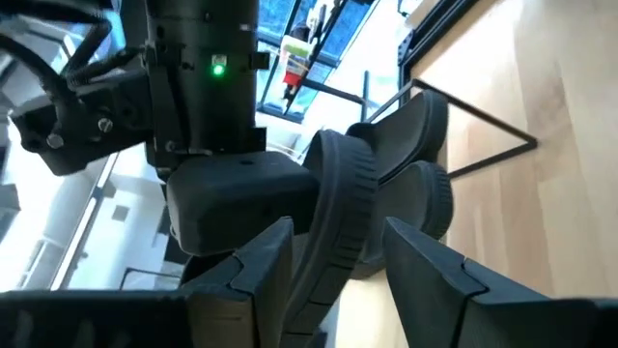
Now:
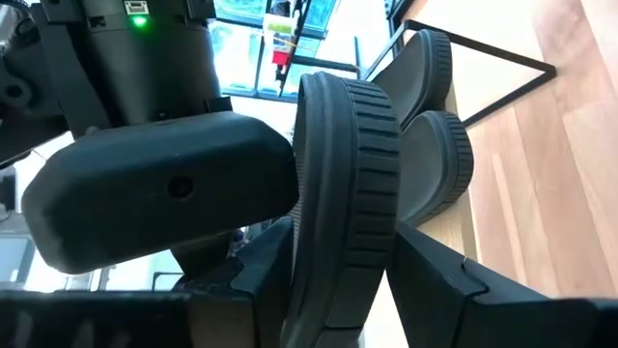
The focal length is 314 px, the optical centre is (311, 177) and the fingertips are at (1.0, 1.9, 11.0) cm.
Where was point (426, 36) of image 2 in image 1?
[429, 98]
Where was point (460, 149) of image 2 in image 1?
[443, 198]
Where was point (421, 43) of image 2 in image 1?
[424, 103]
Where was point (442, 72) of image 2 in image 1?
[438, 130]
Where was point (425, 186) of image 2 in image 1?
[411, 222]
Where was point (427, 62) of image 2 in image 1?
[426, 120]
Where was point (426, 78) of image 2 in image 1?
[423, 133]
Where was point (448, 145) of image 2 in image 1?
[434, 193]
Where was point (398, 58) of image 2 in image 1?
[403, 108]
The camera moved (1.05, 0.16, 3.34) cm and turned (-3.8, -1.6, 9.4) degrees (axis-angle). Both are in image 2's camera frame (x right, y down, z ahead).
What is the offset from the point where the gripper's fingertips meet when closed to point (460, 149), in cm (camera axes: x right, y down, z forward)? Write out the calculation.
Same point in image 1: (443, 198)
Lens distortion: small
Corrected for the turn = (443, 198) rotated by (3.8, 1.6, -9.4) degrees = (453, 155)
Parallax in x = 453 - 460 = -7 px, too small to triangulate
Depth by eye: about 22.3 cm
Right of the camera = (x - centre x) * depth / focal length = (460 - 311) * 22.3 / 314 = 10.6 cm
Down from the camera = (y - centre y) * depth / focal length = (149 - 177) * 22.3 / 314 = -2.0 cm
Offset = (right, down, depth) - fingertips = (10.6, -2.0, 22.3) - (1.0, 1.9, 11.0) = (9.6, -3.9, 11.3) cm
Would closing now pinch that exact spot? no
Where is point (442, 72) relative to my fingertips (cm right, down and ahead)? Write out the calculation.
Same point in image 1: (438, 130)
Lens distortion: small, but there's too little parallax to triangulate reliably
Depth by eye: about 25.1 cm
Right of the camera: about 10.6 cm
Down from the camera: about -8.5 cm
Offset = (right, down, depth) - fingertips = (10.6, -8.5, 25.1) - (1.0, 1.9, 11.0) = (9.6, -10.4, 14.1) cm
Would closing now pinch that exact spot? no
